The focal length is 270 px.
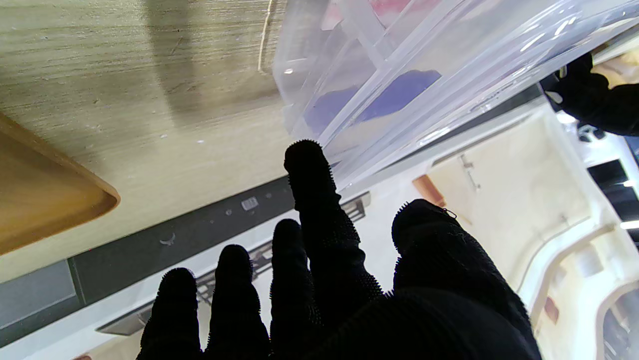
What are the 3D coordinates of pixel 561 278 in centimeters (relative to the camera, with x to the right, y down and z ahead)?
(68.5, 26.2, 73.3)

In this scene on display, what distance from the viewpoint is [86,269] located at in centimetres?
37.0

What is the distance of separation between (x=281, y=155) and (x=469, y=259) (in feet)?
1.051

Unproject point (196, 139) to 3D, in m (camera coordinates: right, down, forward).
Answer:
(-0.091, -0.034, 0.219)

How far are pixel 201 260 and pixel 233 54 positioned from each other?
36.0cm

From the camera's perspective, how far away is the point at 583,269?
0.760 metres

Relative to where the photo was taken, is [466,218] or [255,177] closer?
[255,177]

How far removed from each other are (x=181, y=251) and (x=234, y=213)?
0.328 feet

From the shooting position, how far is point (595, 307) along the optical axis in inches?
29.27

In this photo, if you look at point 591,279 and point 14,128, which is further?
point 591,279

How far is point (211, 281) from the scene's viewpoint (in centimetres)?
41.8

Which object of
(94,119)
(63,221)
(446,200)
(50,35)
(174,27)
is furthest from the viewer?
(446,200)

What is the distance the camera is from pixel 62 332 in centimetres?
33.5

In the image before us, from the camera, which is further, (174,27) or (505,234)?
(505,234)

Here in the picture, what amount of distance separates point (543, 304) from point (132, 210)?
936 mm

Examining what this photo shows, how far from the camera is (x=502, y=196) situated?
73.6 centimetres

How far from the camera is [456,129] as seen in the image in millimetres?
731

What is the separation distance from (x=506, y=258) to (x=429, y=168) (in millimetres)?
307

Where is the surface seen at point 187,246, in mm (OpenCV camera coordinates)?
(-192, 101, 426)

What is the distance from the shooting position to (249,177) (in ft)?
1.338

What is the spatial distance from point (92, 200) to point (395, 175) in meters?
0.561

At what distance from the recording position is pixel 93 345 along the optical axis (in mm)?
339

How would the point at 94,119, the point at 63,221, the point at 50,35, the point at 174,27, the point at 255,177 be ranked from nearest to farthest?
1. the point at 50,35
2. the point at 174,27
3. the point at 94,119
4. the point at 63,221
5. the point at 255,177
